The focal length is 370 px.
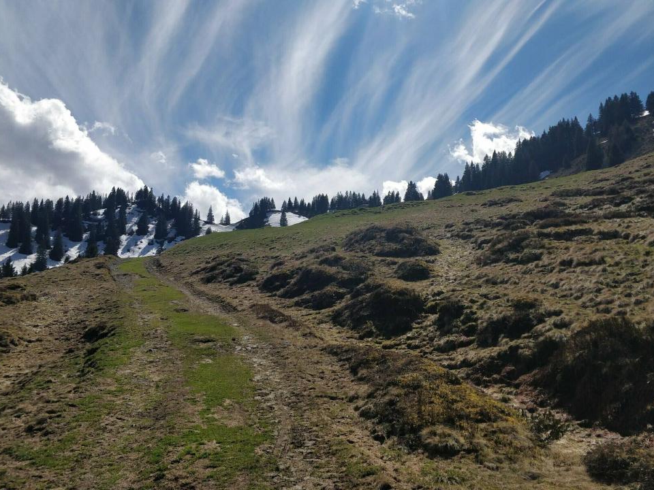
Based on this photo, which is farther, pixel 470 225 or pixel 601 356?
pixel 470 225

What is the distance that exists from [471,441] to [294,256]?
55.3 m

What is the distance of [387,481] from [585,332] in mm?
13546

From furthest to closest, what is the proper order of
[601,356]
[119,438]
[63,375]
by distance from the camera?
[63,375] → [601,356] → [119,438]

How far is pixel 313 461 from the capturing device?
12.7 m

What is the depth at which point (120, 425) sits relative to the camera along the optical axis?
15.0 m

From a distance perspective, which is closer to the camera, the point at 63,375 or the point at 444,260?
the point at 63,375

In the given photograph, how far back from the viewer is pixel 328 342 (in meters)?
28.0

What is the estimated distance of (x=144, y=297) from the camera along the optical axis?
46.8 m

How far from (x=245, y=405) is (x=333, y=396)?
14.3 feet

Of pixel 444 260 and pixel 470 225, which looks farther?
pixel 470 225

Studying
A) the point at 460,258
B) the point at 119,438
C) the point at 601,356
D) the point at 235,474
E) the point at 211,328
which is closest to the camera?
the point at 235,474

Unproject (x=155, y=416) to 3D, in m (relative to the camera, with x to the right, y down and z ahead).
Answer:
(-7.34, 7.35, 15.80)

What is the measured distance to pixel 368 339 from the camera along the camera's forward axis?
29.3 m

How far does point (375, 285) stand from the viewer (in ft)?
126

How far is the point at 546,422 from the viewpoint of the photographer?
48.1 feet

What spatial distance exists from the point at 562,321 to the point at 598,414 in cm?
765

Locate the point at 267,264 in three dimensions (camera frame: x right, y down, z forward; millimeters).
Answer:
(-10672, 3520, 66019)

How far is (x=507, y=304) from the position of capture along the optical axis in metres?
26.3

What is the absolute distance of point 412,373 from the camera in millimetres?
19206

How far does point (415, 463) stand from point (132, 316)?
3103 centimetres

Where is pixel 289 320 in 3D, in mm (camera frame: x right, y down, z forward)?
(-3492, 7044, 34065)

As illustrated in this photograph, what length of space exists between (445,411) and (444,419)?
21.4 inches
